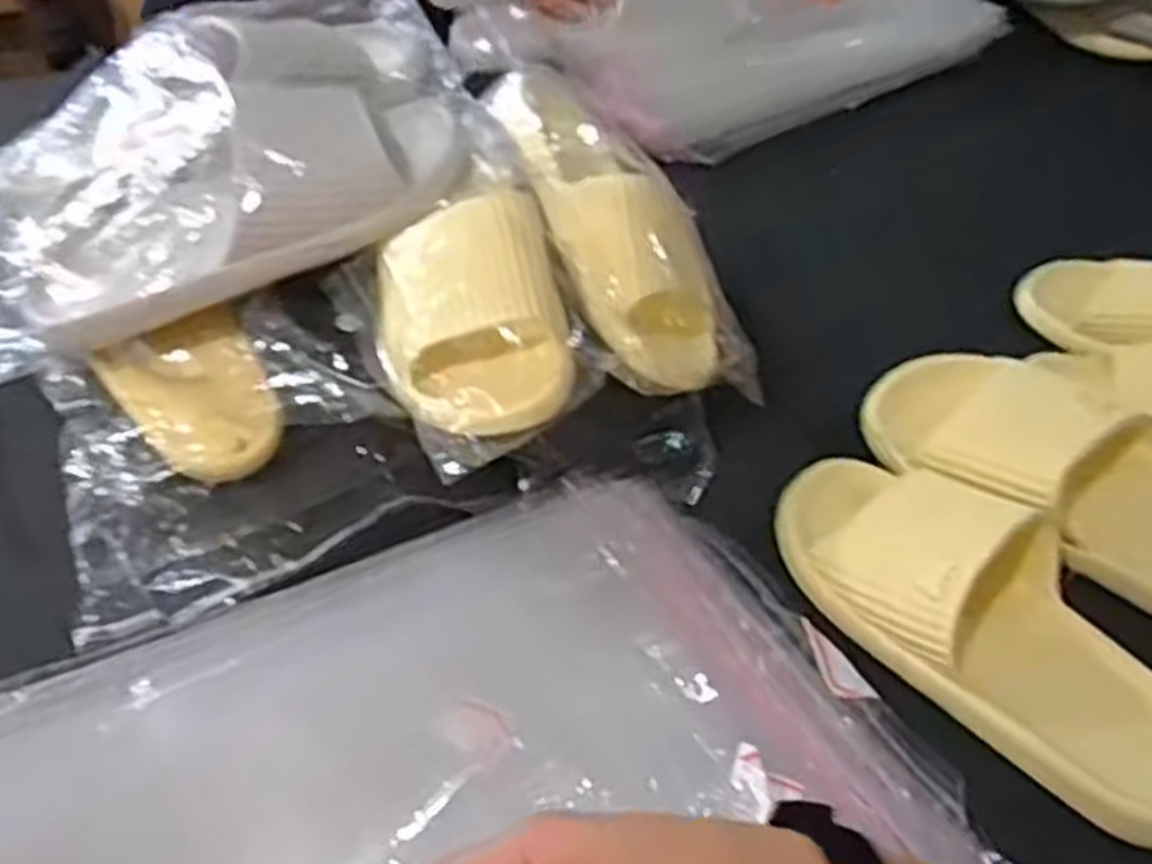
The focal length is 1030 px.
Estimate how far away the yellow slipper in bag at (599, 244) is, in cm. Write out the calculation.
Opposite edges: (544, 65), (697, 391)
Physical size ≈ 21.6 cm
Apparent size = √((697 - 544)² + (391 - 65)²) = 360 px
Distance = focal length × physical size / apparent size = 1030 × 21.6 / 360 = 61.8 cm
